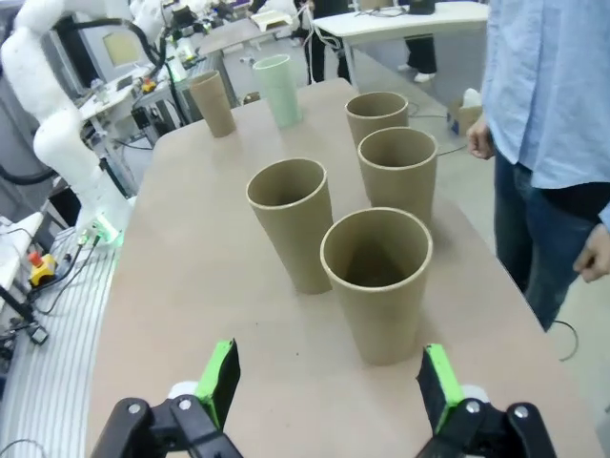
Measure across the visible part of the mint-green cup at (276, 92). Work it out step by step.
Real span: about 7.7 cm
Endpoints: (263, 97), (295, 86)
Span in the image = sqrt((295 - 263)^2 + (97 - 86)^2) = 34 px
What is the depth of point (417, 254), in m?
0.28
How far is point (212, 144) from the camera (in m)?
0.83
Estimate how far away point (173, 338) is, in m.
0.44
